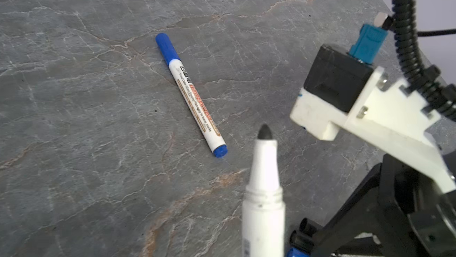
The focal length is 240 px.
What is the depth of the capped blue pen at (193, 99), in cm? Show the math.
Real size ~ 14.0 cm
Opposite edges: (159, 33), (223, 156)
Size in the image = sqrt((223 - 159)**2 + (156 - 33)**2) = 139 px
Depth = focal length * real size / size in the image = 240 * 14.0 / 139 = 24.2 cm
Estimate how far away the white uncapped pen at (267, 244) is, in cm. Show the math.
Real size ~ 1.3 cm
Opposite edges: (242, 244), (284, 245)
Size in the image = sqrt((284 - 242)**2 + (245 - 244)**2) = 42 px
Depth = focal length * real size / size in the image = 240 * 1.3 / 42 = 7.4 cm
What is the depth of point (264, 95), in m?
0.279
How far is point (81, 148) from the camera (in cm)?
18.2
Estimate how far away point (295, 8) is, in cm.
39.1
